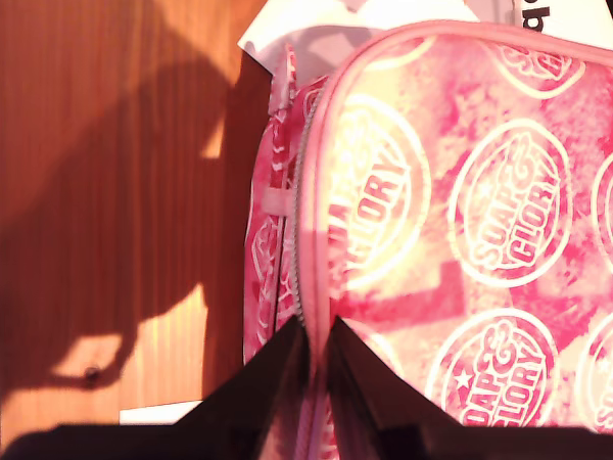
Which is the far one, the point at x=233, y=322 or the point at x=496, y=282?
The point at x=233, y=322.
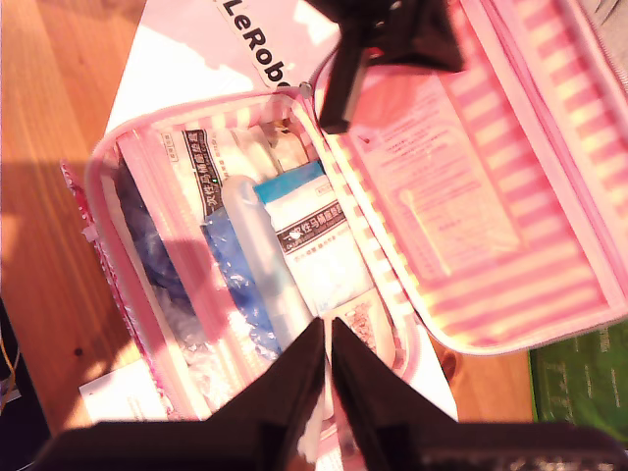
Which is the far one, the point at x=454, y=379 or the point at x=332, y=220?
The point at x=454, y=379.
